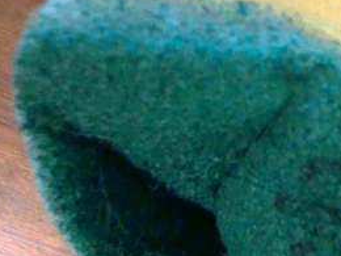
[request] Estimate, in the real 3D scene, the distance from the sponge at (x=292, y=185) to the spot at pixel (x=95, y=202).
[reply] 34 mm.
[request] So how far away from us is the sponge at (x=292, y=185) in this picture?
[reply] 60 mm.
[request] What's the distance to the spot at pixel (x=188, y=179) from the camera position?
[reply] 74 mm.
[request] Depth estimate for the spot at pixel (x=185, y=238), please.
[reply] 83 mm.
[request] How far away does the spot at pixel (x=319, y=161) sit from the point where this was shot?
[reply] 55 mm.
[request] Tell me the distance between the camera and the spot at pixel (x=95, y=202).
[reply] 76 mm.
